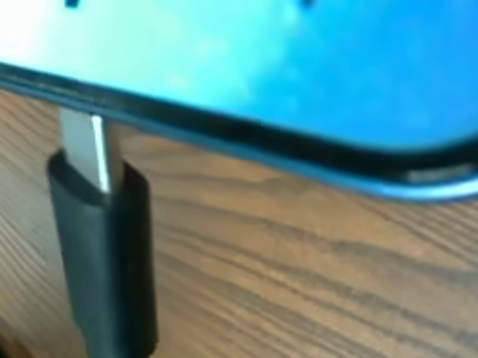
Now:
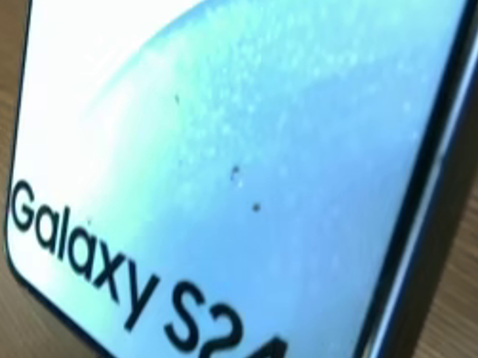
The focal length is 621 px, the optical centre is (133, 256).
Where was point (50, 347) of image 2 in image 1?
[44, 274]
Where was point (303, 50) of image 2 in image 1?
out of view
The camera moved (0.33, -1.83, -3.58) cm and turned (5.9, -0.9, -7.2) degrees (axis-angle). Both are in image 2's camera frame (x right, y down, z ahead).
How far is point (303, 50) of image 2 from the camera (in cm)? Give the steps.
Same point in image 1: out of view, so can't triangulate
Depth: about 6.0 cm
